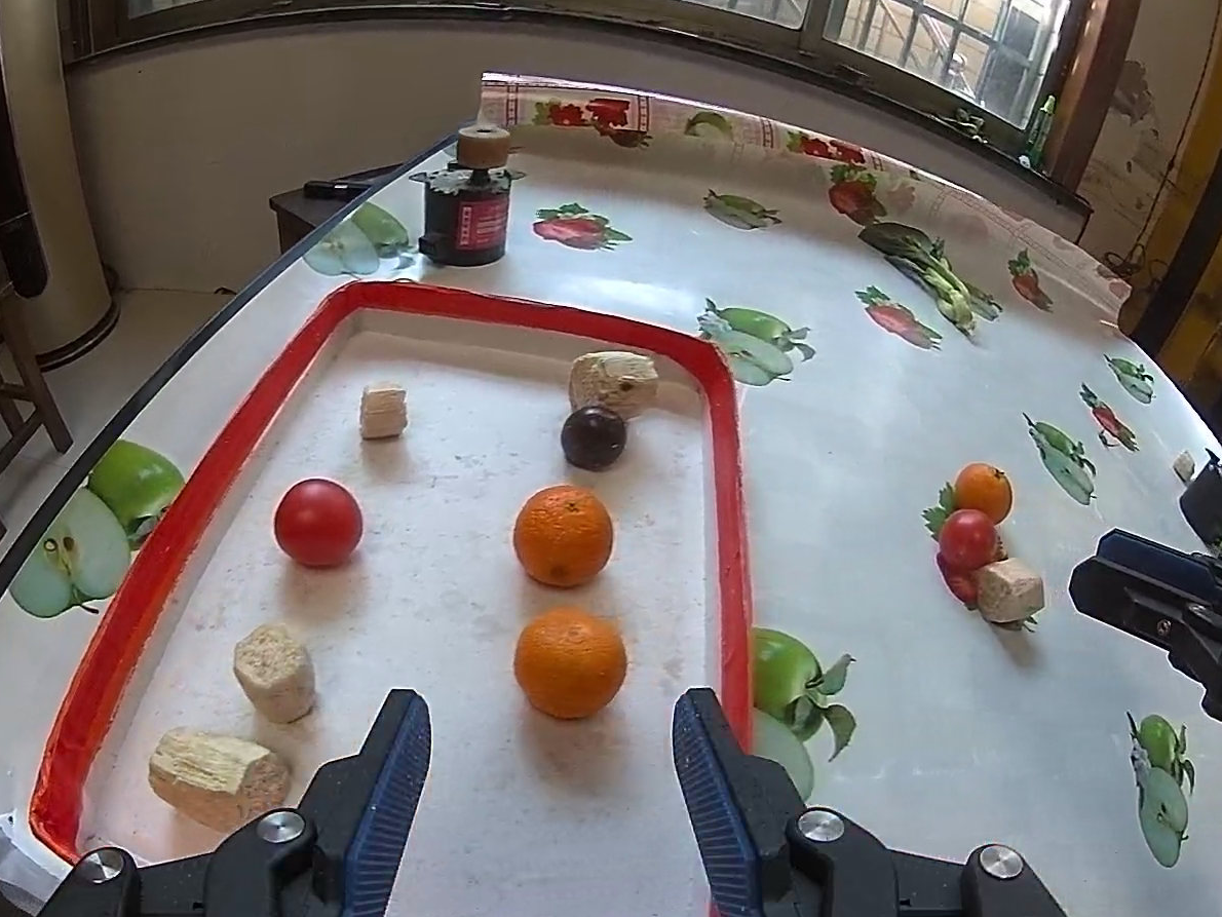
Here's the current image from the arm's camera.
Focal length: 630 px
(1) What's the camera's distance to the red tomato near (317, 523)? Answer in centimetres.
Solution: 21.3 cm
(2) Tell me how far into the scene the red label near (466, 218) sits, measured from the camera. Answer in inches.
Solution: 14.4 in
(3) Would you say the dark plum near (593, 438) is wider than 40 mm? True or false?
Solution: false
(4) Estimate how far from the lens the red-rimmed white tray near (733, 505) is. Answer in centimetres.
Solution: 24.3 cm
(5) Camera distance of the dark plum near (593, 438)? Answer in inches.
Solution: 10.4 in
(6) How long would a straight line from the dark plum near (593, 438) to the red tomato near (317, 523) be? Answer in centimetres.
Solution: 11.8 cm
